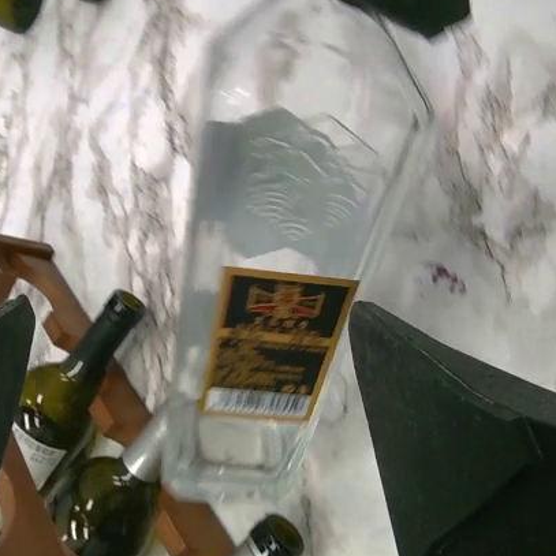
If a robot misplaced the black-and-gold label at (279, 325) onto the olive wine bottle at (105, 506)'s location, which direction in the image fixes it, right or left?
Right
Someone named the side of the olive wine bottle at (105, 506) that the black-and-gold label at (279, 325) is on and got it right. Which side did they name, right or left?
Right
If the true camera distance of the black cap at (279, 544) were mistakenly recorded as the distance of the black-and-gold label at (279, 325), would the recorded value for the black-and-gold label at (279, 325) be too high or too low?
Too high
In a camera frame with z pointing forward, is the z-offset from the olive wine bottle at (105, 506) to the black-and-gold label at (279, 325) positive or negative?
Negative
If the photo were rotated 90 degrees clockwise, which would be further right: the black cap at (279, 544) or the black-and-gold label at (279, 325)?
The black-and-gold label
